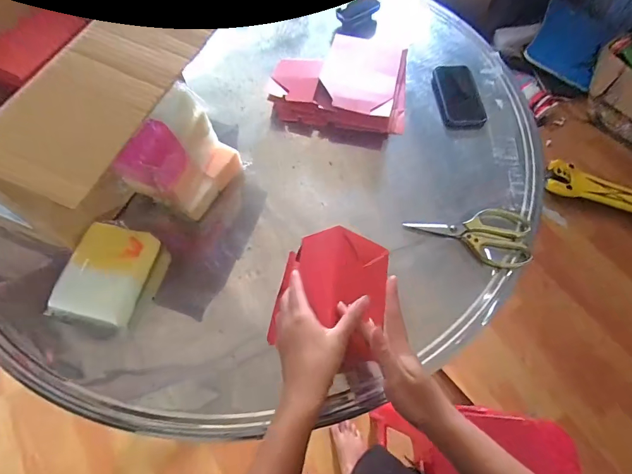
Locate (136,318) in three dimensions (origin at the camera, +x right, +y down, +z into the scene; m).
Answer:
(-0.261, 0.118, 0.526)

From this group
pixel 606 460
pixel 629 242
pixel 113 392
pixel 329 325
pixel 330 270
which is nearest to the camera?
pixel 329 325

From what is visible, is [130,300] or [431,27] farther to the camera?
[431,27]

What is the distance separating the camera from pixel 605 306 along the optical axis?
1.508m

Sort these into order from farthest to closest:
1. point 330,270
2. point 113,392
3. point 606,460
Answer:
1. point 606,460
2. point 113,392
3. point 330,270

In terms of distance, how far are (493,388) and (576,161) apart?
1.213m

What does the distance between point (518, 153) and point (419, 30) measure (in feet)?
1.277

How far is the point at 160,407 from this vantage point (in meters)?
0.488

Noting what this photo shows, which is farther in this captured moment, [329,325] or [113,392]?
[113,392]

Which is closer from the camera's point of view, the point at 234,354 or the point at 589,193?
the point at 234,354

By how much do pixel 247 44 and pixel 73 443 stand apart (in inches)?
52.31

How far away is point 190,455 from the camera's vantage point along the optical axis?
115.2 centimetres

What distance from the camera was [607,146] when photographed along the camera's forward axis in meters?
1.570

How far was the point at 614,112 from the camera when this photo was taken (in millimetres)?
1730

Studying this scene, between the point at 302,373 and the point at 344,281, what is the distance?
0.134 meters

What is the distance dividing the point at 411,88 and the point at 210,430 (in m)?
0.725

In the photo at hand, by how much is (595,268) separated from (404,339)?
157.3 centimetres

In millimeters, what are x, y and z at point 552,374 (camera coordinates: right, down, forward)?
(809, 470, 1234)

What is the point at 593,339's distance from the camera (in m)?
1.367

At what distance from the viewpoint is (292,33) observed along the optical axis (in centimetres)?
86.4

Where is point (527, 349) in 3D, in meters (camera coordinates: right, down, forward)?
(0.745, 0.395, 1.273)

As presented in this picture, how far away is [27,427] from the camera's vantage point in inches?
46.31

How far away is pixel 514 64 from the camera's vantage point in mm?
2000
